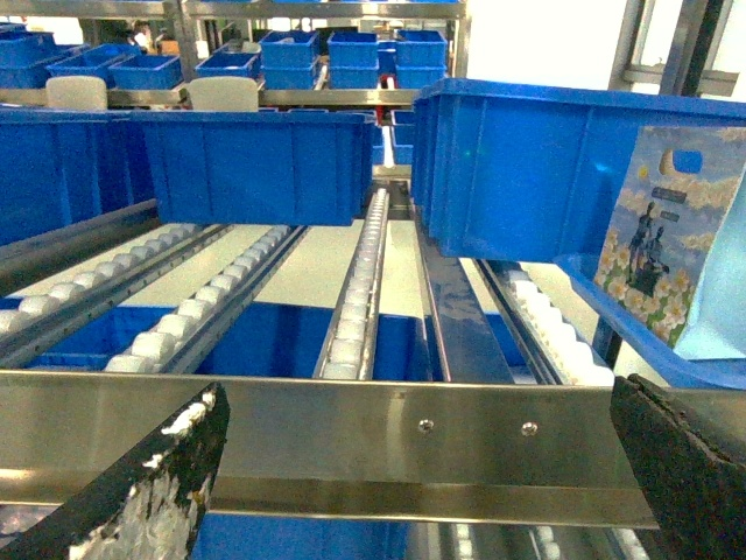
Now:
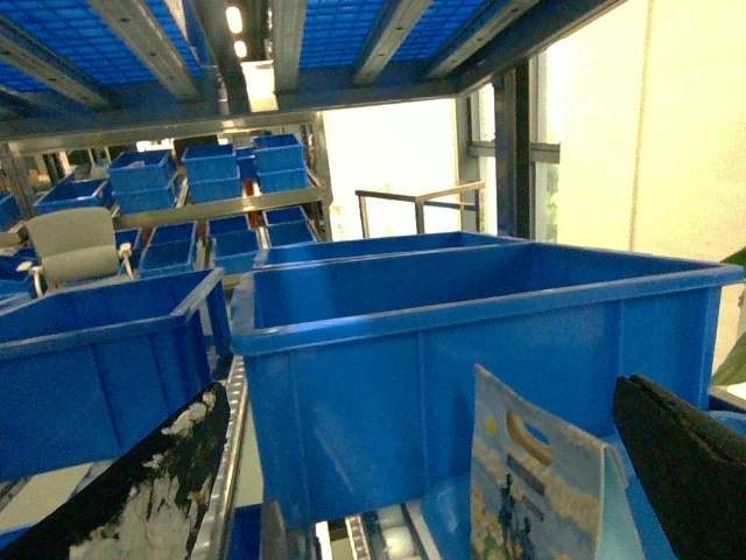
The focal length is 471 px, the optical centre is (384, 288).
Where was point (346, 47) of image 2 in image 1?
out of view
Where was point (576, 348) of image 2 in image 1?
hidden
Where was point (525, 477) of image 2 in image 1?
[667, 197]
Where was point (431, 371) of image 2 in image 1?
[590, 151]
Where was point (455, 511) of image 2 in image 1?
[581, 270]
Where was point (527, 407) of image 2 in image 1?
[688, 132]
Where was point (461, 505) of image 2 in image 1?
[586, 269]
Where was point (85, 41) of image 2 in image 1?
out of view
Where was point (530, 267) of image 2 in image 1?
hidden
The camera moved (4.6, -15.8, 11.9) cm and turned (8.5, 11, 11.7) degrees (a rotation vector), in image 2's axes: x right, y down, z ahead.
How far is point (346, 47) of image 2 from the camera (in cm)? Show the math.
In image 1: out of view, so can't triangulate
Depth ≈ 76.0 cm
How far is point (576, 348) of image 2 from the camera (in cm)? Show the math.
In image 1: hidden, so can't triangulate
Depth ≈ 41.4 cm
